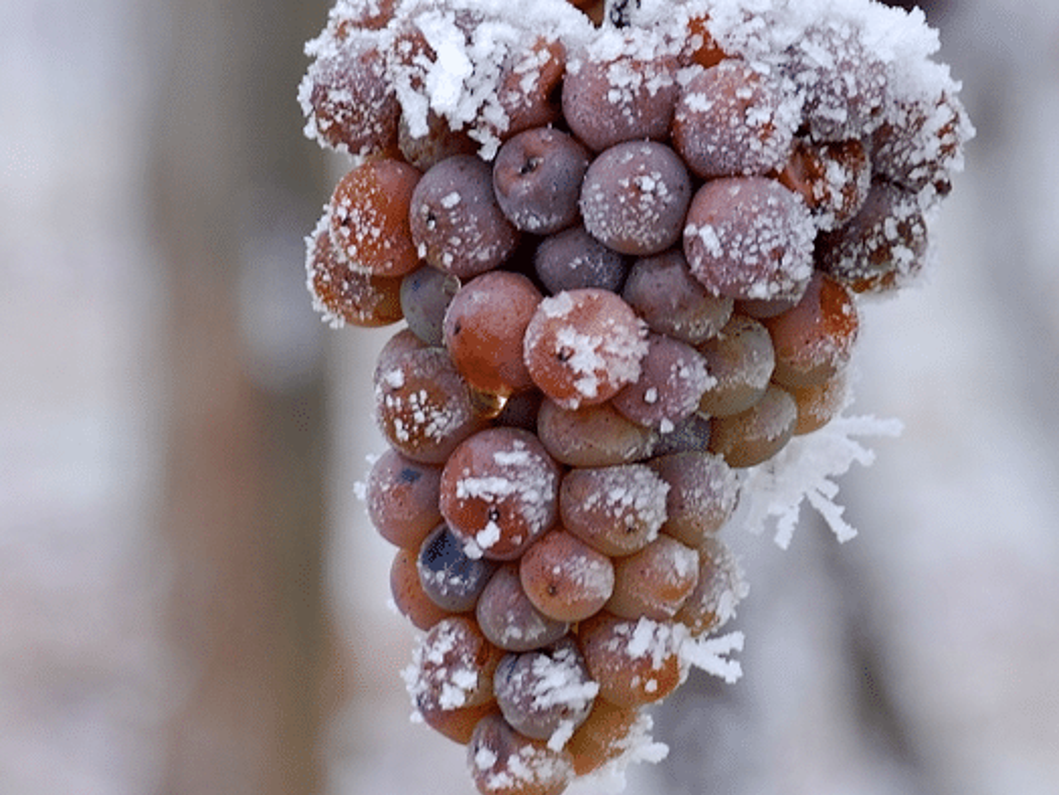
Is the width of the grape at x=734, y=122 above 3 centimeters?
Answer:
nope
From the camera, how far is the grape at x=734, y=122, in cm? No need to be exact. Use a full sentence.
Answer:
From the lens, the grape at x=734, y=122 is about 18 centimeters away.
Across, is the frozen grape at x=500, y=492 bigger than 3.1 centimeters?
Answer:
nope
